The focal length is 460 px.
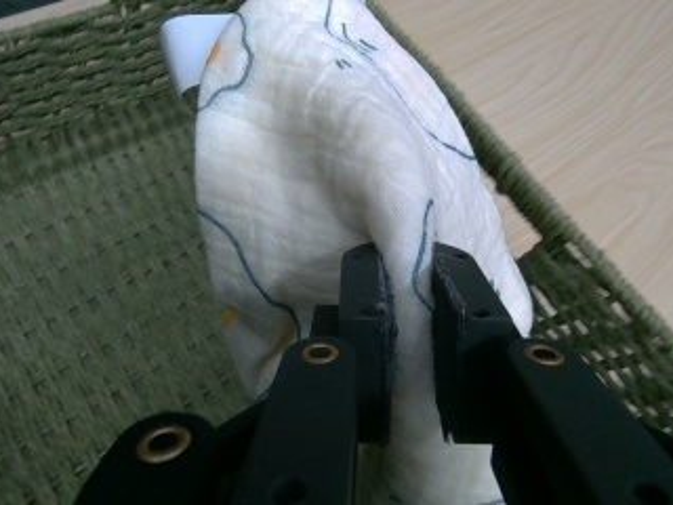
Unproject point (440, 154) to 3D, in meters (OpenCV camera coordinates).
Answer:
(0.029, -0.027, 0.124)

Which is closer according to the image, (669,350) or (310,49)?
(310,49)

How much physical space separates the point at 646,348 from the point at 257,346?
15.0cm

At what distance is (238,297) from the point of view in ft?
0.41

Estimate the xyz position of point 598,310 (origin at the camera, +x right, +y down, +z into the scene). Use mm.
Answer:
(109, 24, 182)

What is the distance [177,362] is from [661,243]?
33.9cm

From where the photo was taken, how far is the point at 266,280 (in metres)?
0.12

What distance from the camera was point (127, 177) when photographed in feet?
0.93

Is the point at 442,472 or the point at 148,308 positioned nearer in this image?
the point at 442,472

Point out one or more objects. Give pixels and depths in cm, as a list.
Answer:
- cloth (327, 177): 10.9 cm

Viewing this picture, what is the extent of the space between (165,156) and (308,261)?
210mm

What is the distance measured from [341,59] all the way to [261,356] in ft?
0.28

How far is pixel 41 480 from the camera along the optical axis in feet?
0.70

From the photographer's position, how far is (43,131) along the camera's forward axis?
0.29 m

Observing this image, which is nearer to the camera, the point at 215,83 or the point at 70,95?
the point at 215,83

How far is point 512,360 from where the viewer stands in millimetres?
68

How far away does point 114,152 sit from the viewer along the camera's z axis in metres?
0.29

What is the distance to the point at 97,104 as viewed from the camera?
0.29m
